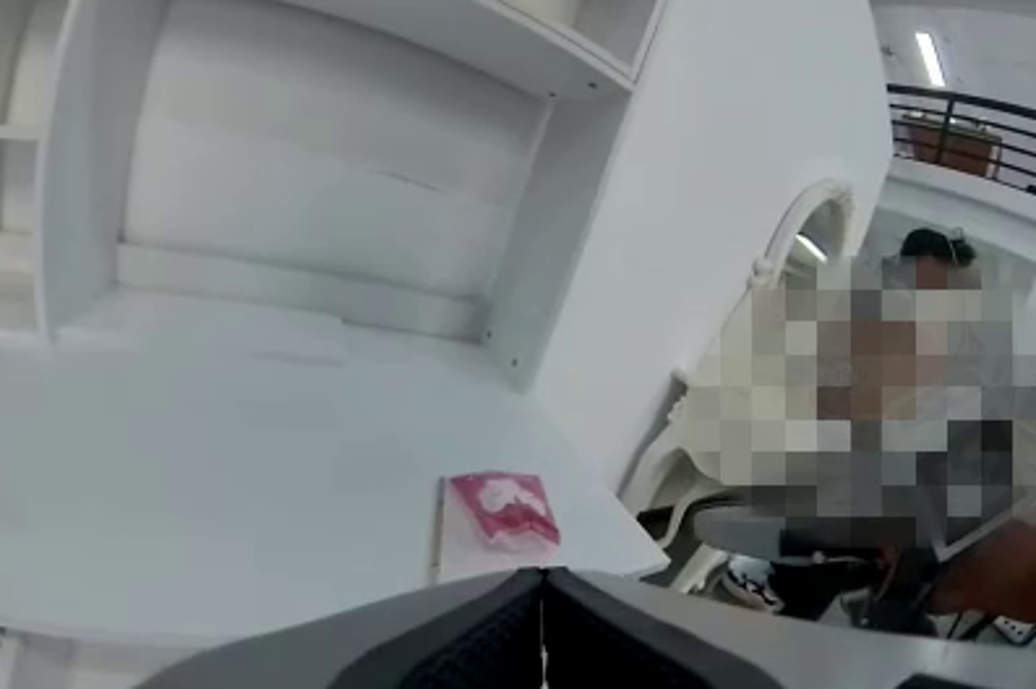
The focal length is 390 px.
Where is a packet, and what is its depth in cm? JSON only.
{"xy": [502, 510], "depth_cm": 34.1}
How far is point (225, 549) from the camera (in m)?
0.230
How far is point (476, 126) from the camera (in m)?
0.641
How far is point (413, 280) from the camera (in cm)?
72.6
